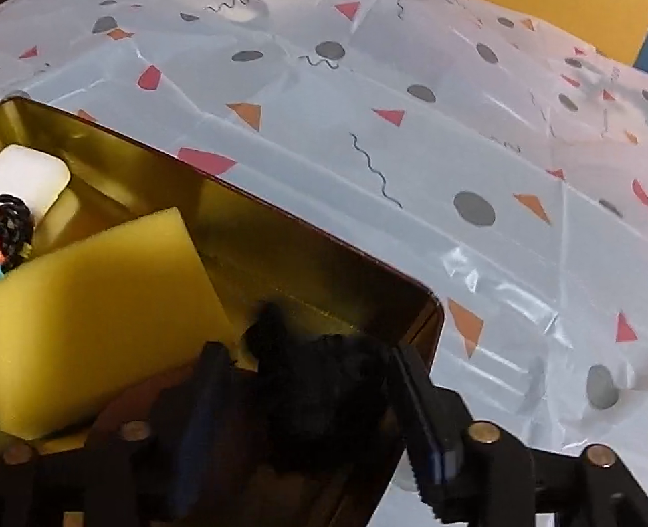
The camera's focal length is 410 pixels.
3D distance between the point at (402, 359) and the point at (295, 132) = 201 mm.
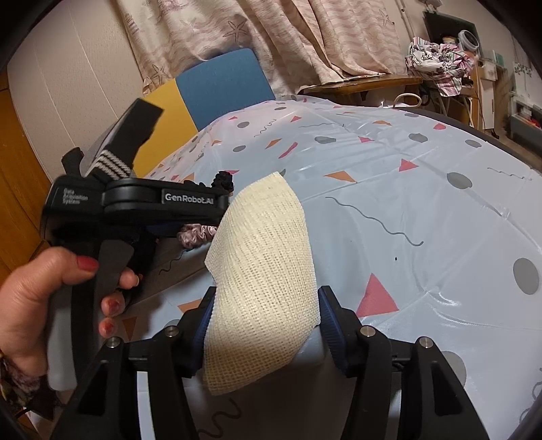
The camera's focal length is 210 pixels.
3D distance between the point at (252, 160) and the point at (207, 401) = 327 mm.
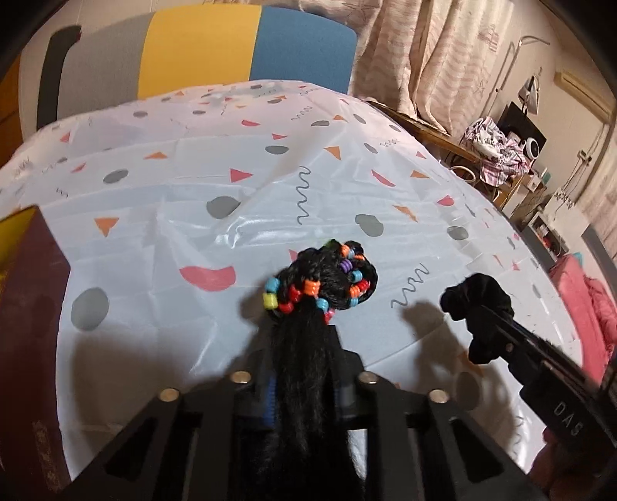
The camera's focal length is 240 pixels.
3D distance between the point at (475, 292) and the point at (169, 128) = 475 mm.
